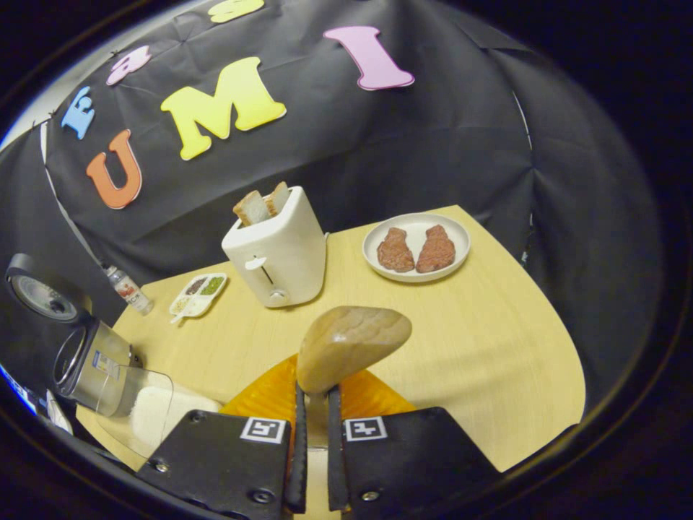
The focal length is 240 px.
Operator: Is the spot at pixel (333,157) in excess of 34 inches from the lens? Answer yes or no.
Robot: No
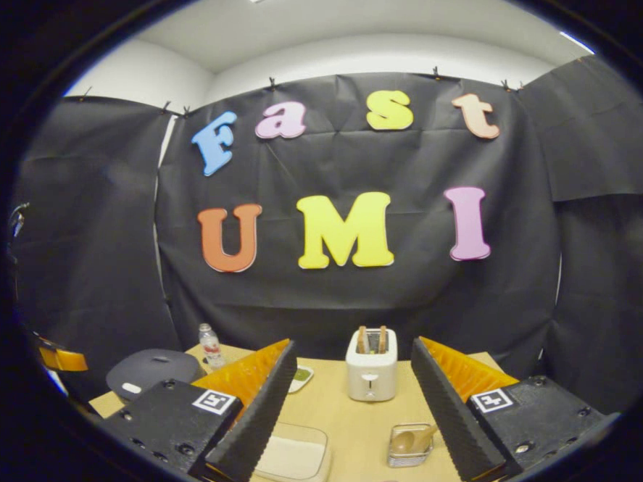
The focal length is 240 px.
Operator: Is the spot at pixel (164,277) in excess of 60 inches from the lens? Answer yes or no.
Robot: No
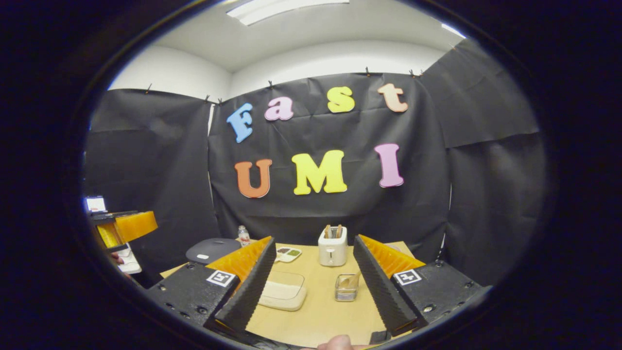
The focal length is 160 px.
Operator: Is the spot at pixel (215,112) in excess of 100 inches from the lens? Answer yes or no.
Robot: No
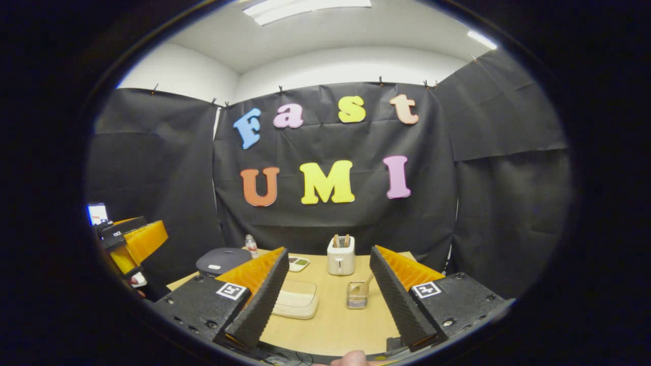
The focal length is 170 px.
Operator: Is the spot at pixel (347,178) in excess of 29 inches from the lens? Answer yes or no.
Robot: Yes
